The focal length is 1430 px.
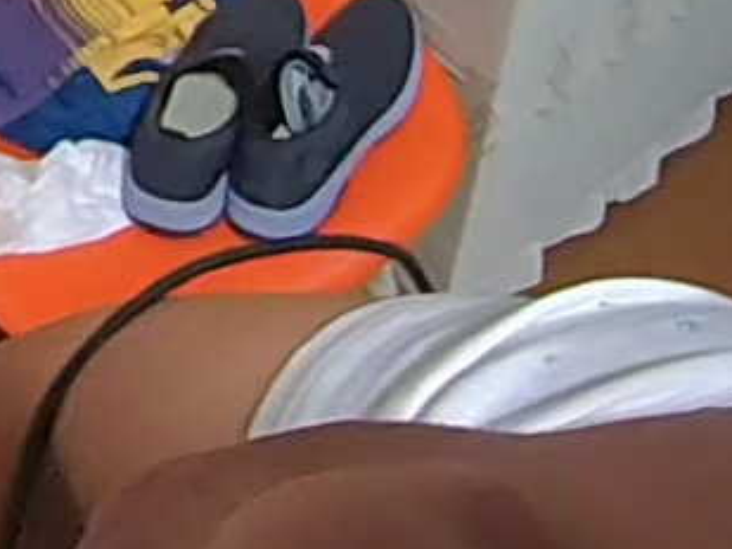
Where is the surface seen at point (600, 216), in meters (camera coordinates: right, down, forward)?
(0.276, -0.069, 1.683)

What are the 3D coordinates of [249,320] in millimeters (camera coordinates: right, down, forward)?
(-32, 13, 396)

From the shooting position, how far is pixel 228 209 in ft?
3.806

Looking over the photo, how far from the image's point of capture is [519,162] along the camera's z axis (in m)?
1.429

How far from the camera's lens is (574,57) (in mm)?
1354

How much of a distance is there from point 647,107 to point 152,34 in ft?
2.071

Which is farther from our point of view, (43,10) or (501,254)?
(501,254)

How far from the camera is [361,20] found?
1259 mm

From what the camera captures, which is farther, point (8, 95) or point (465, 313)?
point (8, 95)

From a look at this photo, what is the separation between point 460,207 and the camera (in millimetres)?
1375

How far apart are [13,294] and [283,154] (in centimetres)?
24.0

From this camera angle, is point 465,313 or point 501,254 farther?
point 501,254

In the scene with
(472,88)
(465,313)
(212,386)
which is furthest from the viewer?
(472,88)

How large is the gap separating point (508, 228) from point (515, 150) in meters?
0.136

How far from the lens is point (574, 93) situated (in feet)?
4.638

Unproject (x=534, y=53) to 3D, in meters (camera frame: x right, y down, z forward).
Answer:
(0.152, -0.201, 1.287)

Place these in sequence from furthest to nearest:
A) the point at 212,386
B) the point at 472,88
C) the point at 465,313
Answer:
the point at 472,88
the point at 212,386
the point at 465,313

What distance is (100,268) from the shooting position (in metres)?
1.149

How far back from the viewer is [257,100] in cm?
118.5

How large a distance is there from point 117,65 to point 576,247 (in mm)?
690

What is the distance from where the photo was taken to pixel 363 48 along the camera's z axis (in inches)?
49.78

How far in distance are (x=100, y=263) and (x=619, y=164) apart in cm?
73.0

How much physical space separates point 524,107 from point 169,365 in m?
1.007
